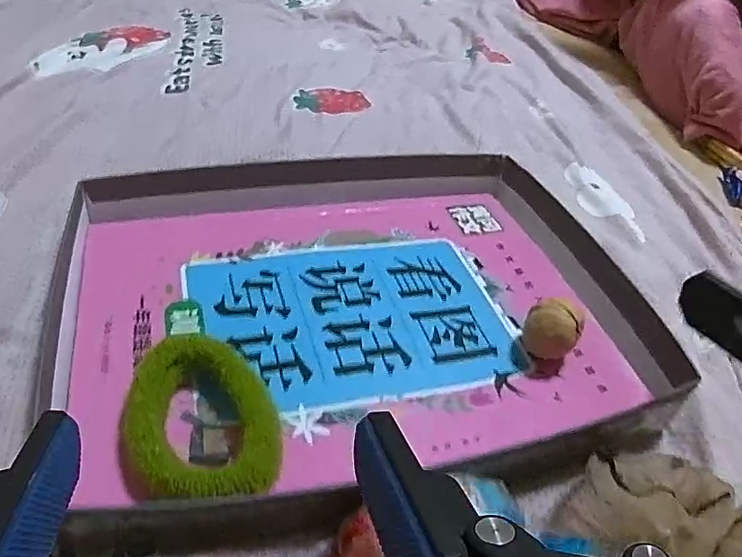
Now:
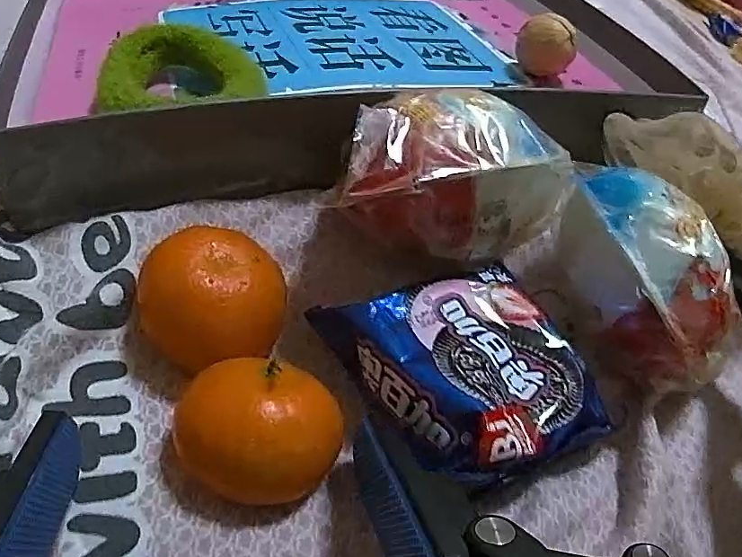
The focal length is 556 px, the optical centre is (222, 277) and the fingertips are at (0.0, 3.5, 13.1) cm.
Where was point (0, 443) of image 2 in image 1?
out of view
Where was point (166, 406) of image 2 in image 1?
out of view
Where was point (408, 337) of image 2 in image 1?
out of view
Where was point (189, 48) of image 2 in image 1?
[210, 368]
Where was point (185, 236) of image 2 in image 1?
out of view
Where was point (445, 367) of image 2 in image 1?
out of view
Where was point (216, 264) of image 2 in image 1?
out of view
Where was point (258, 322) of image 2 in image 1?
out of view
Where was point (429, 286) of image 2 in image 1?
out of view
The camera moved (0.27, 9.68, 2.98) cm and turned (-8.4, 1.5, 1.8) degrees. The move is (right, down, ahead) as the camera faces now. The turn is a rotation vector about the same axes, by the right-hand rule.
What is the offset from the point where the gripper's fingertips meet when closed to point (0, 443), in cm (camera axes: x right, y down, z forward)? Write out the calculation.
Same point in image 1: out of view, so can't triangulate
Estimated depth ≈ 12.3 cm
Right of the camera ≈ -5.4 cm
Down from the camera ≈ 4.0 cm
Offset = (right, down, depth) - fingertips = (-5.4, 4.0, 12.3) - (0.0, 3.5, 13.1) = (-5.4, 0.5, -0.8) cm
Between the fingers? no
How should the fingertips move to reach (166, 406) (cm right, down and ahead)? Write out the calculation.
Same point in image 1: out of view, so can't triangulate
Estimated depth ≈ 13.7 cm
Right of the camera = (x - centre x) * depth / focal length = (166 - 222) * 13.7 / 556 = -1.4 cm
Down from the camera = (y - centre y) * depth / focal length = (406 - 277) * 13.7 / 556 = 3.2 cm
Offset = (right, down, depth) - fingertips = (-1.4, 3.2, 13.7) - (0.0, 3.5, 13.1) = (-1.4, -0.3, 0.6) cm
Between the fingers? maybe
